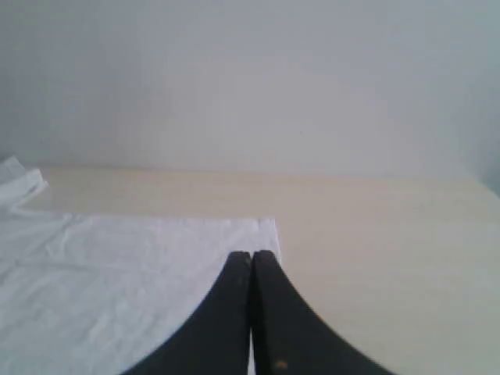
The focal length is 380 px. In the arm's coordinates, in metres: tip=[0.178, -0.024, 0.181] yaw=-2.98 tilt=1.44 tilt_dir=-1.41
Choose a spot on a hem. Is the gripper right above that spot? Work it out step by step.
Hem: at (268, 233)
Spot straight below the gripper: below the image
Gap right in the image ≈ 0.035 m
Gap up in the image ≈ 0.348 m
Image right, in the arm's axes = (cos(yaw), sin(yaw)) = (cos(-2.98), sin(-2.98)) = (-0.987, -0.161)
Image up, in the arm's axes = (-sin(yaw), cos(yaw)) = (0.161, -0.987)
Move = gap right × image right + gap up × image up = 0.035 × (-0.987, -0.161) + 0.348 × (0.161, -0.987) = (0.021, -0.349) m
New position = tip + move = (0.178, -0.024) + (0.021, -0.349) = (0.199, -0.373) m
Length of the move = √(0.021² + (-0.349)²) = 0.350 m
Lined up (within 0.02 m)? 0.350 ≥ 0.02, so no
